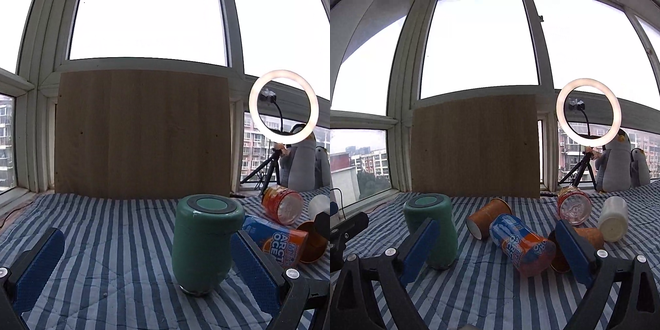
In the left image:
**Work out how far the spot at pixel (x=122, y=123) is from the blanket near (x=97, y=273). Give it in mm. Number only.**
432

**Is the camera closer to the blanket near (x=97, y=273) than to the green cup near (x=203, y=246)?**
Nope

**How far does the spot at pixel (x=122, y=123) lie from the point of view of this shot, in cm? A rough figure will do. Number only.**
57

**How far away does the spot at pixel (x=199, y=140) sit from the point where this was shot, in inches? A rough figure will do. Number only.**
24

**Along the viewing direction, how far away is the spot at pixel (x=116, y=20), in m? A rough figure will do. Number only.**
0.58

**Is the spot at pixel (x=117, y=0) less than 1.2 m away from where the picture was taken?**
Yep

